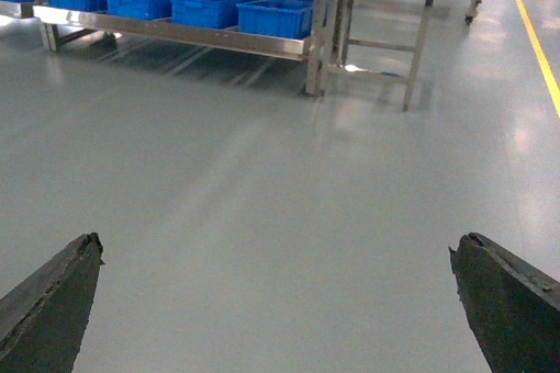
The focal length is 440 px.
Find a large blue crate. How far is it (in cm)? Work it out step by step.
Pixel: (284, 17)
Opposite edges: (238, 18), (312, 18)
Span in the image = 312 - 238 = 74 px
Actual span ≈ 40.2 cm
Distance = focal length · actual span / span in the image = 440 · 40.2 / 74 = 239.0 cm
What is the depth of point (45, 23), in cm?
304.9
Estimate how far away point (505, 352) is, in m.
0.083
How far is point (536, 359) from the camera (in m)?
0.076
